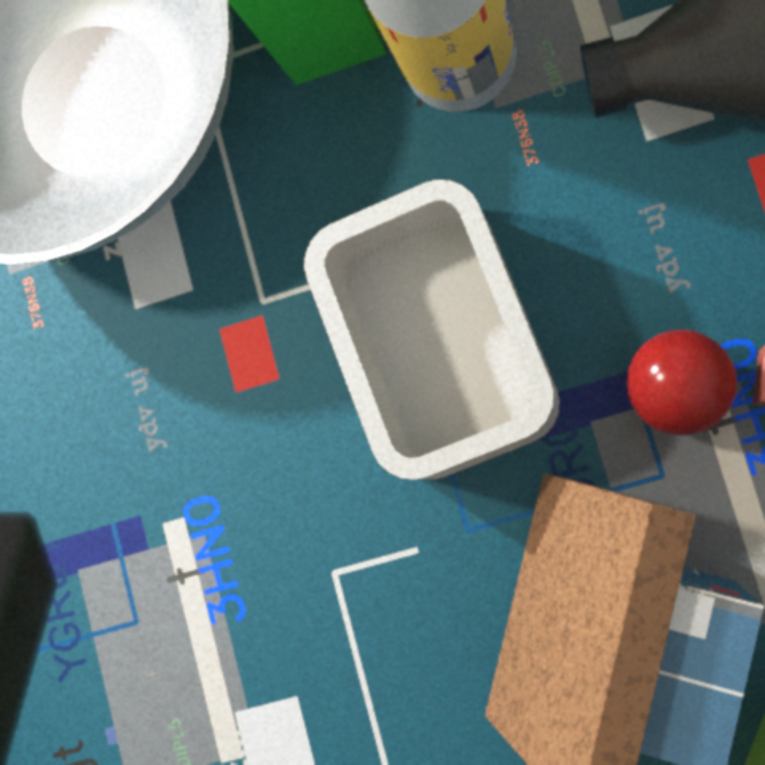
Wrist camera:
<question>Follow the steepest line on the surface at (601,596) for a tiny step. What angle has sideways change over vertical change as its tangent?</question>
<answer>23 deg</answer>
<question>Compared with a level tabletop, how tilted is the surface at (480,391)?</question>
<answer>0 deg</answer>
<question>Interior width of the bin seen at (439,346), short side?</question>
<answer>60 mm</answer>
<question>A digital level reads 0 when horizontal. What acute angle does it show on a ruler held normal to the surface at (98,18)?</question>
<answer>77 deg</answer>
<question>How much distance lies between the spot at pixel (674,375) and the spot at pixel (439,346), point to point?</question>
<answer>105 mm</answer>
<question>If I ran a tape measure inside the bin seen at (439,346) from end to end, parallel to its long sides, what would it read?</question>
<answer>94 mm</answer>
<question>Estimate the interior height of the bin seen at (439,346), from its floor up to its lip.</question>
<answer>38 mm</answer>
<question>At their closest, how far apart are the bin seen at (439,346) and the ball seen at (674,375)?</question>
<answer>29 mm</answer>
